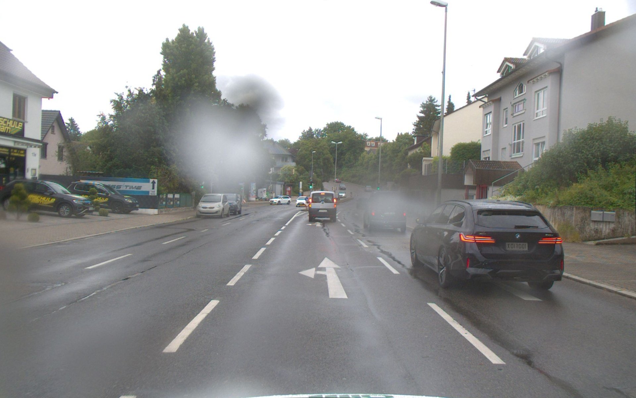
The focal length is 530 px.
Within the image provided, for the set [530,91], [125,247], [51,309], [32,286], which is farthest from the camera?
[530,91]

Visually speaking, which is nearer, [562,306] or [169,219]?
[562,306]

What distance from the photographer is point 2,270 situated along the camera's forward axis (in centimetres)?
1046

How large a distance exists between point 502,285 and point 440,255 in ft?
3.37

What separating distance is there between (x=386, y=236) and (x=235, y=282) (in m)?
12.7

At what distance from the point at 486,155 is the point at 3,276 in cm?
3796

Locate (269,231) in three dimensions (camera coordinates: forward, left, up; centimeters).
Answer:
(2361, 238, -149)

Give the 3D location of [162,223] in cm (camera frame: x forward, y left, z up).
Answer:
(2785, 837, -135)

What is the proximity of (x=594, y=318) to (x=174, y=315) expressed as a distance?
18.4 feet

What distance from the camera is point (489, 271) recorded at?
8.19 meters

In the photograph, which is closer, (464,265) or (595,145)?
(464,265)

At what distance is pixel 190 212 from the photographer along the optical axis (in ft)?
132

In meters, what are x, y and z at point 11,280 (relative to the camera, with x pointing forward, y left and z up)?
(9.52, 5.55, -1.44)

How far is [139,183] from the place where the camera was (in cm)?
3490

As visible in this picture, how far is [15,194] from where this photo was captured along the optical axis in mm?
21642

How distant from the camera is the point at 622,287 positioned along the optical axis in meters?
9.36

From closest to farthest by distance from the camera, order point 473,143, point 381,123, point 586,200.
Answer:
point 586,200 → point 473,143 → point 381,123

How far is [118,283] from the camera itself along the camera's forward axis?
9.38 metres

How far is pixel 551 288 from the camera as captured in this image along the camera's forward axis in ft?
25.2

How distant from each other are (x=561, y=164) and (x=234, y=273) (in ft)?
51.3

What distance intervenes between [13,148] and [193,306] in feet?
83.9

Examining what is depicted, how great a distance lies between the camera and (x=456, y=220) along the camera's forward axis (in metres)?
8.46
